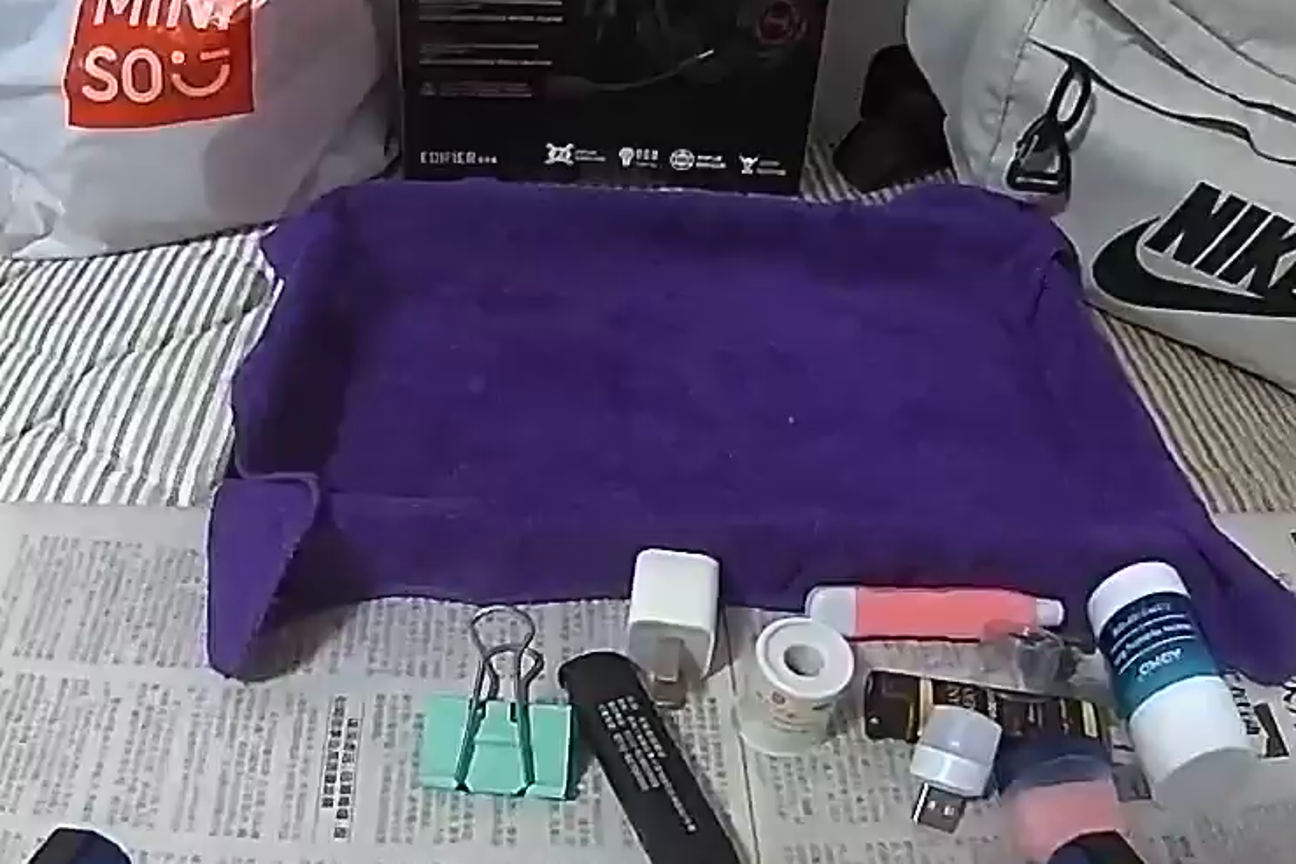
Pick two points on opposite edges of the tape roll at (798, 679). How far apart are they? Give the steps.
Physical span ≈ 4.0 cm
Edge pixels: (768, 752), (821, 622)
Apparent span = √((821 - 768)² + (752 - 622)²) = 140 px
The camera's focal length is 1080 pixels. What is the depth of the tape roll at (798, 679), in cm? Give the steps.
Distance from the camera = focal length · physical span / apparent span = 1080 · 4.0 / 140 = 30.9 cm
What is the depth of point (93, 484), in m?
0.380
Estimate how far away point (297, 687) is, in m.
0.319
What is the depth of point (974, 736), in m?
0.288
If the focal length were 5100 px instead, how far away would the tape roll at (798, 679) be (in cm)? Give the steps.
Distance from the camera = focal length · physical span / apparent span = 5100 · 4.0 / 140 = 145.7 cm
